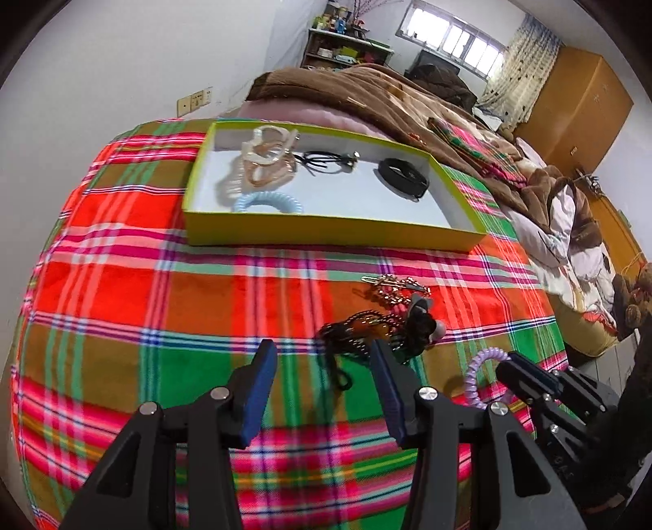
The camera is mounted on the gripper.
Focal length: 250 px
Operator: Need to know the nearer one: pixel column 193, row 369 or pixel column 287, row 291.
Robot: Pixel column 193, row 369, it seems.
Operator: Need to know the nearer one: pixel column 348, row 232 or pixel column 272, row 303.
Robot: Pixel column 272, row 303, it seems.
Operator: Need to know the nearer one: pixel column 514, row 184 or pixel column 419, row 365.
Robot: Pixel column 419, row 365, it seems.
Operator: how far away is pixel column 193, row 369 from the plaid cloth near column 122, row 285
Robot: ~76 millimetres
